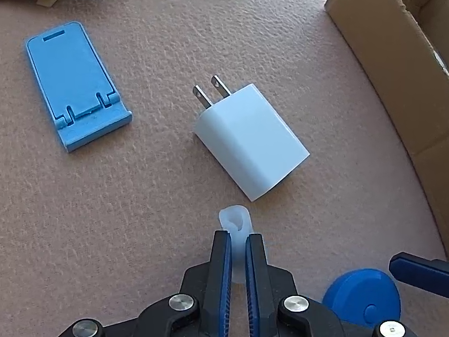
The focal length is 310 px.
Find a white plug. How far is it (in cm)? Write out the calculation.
Location: (242, 130)
Opposite edges: (212, 154), (271, 106)
Size in the image = sqrt((271 - 212)^2 + (154 - 106)^2) = 76 px
Real size: about 3.7 cm
Depth = focal length * real size / size in the image = 310 * 3.7 / 76 = 15.1 cm
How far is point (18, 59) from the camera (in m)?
0.14
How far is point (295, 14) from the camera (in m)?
0.23
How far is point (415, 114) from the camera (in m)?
0.19
